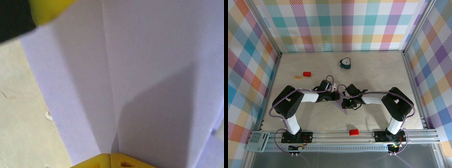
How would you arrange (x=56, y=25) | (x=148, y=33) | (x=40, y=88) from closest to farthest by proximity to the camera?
(x=148, y=33) → (x=56, y=25) → (x=40, y=88)

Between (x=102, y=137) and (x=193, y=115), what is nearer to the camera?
(x=193, y=115)

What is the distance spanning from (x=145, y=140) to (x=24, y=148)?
0.088 m

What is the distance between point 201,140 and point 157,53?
0.098 feet

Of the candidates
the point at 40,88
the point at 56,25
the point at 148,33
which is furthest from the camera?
the point at 40,88

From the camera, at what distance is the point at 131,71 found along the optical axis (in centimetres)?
7.2

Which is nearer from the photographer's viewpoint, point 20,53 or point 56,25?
point 56,25

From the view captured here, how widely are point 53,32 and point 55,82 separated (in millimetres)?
21

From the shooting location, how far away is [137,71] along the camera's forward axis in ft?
0.232

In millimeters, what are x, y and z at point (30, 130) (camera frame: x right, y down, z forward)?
(-46, 26, 123)

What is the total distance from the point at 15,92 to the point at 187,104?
0.094 m

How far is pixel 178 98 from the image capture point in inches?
2.60

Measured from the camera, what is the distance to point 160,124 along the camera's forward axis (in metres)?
0.072

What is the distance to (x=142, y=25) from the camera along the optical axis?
0.065 m

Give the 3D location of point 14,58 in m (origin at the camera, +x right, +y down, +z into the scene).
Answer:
(-0.051, -0.013, 0.114)

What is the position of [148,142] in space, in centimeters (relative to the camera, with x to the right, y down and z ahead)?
(1.3, 2.0, 7.6)

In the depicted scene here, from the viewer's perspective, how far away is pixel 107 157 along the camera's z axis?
88mm

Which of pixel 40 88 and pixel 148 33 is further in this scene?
pixel 40 88

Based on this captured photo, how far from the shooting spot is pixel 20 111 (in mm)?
124

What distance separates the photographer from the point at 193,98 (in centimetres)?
6.4

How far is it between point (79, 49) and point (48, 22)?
0.099ft

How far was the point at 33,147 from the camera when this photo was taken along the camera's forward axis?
126mm
